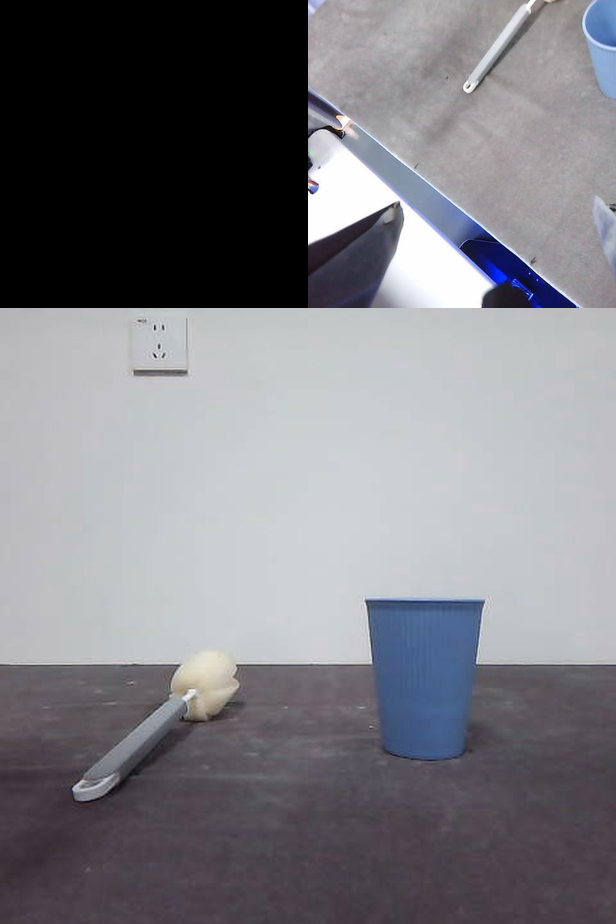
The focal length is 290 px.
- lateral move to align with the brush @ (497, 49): 0.2 inches left.
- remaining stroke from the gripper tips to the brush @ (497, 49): 14.2 inches.
